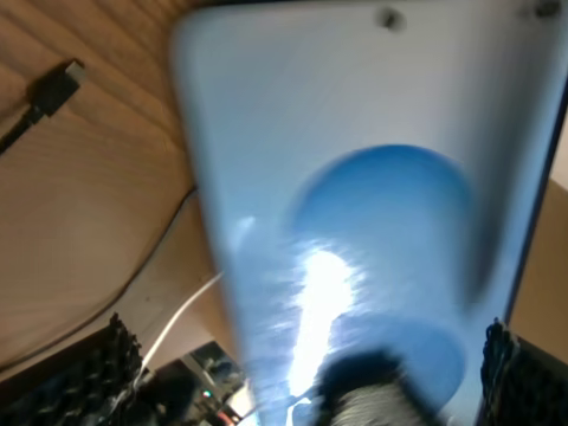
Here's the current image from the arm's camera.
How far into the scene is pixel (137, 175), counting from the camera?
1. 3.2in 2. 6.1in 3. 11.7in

3

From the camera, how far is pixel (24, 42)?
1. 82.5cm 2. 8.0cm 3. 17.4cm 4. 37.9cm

3

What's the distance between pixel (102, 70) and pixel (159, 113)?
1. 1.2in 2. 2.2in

2

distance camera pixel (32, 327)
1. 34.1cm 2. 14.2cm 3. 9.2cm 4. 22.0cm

1

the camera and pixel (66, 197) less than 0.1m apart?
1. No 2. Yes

1

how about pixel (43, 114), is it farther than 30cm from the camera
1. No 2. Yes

1

